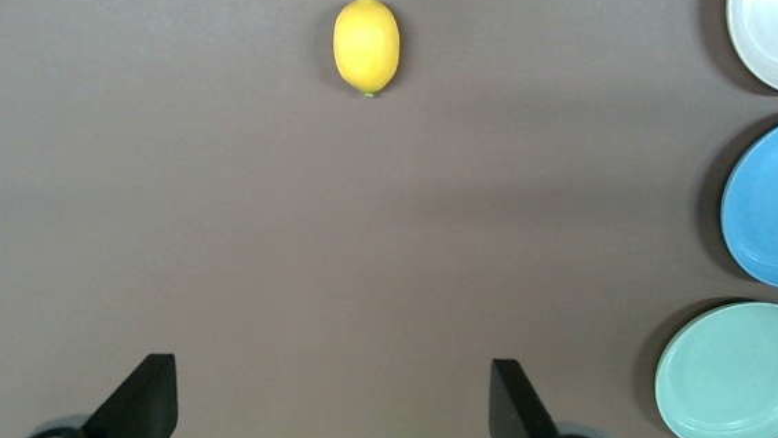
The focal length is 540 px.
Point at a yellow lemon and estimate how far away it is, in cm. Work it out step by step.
Location: (366, 46)
Edges: (332, 46), (400, 46)
Apparent span = 400 - 332 = 68 px
Real span: about 6.2 cm
Depth = focal length * real span / apparent span = 540 * 6.2 / 68 = 49.2 cm
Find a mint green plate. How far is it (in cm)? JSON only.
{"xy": [734, 379], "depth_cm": 62.4}
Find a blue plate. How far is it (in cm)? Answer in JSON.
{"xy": [770, 203], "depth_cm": 56.9}
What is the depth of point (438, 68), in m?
0.55
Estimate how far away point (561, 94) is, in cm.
55.1
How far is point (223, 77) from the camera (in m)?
0.55
